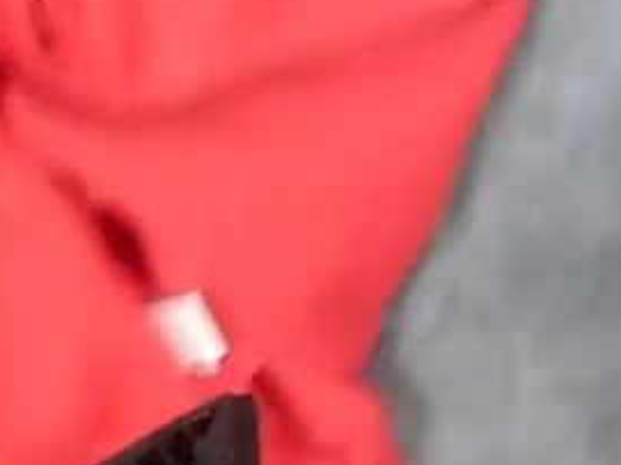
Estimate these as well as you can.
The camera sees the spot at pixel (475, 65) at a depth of 10 inches.
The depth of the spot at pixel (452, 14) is 10 inches.
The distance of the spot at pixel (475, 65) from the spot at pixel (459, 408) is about 3 inches.
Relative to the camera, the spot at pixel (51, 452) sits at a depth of 10 inches.
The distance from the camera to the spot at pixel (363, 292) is 10 inches.
